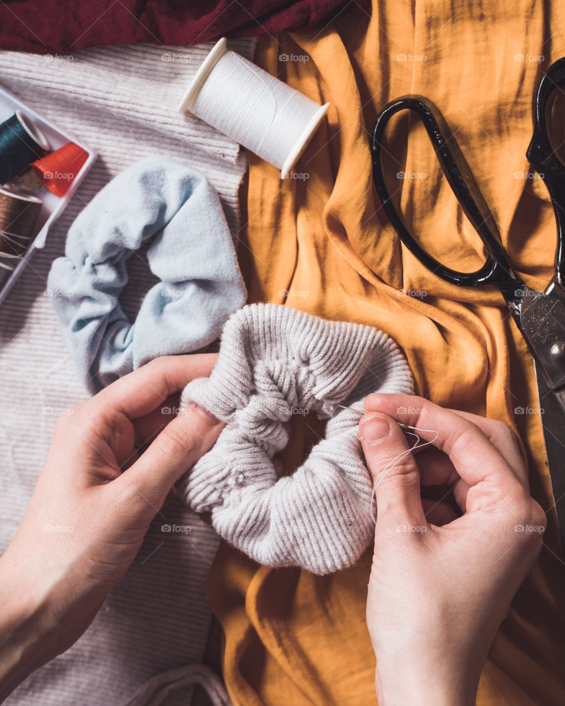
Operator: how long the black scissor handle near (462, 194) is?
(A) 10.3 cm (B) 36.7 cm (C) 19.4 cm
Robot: (A) 10.3 cm
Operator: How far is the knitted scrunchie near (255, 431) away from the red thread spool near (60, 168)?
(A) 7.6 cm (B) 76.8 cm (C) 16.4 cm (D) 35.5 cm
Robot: (C) 16.4 cm
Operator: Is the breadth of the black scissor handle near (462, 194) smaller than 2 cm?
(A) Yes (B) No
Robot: (B) No
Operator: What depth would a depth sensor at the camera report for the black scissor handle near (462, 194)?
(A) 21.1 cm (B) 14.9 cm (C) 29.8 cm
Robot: (C) 29.8 cm
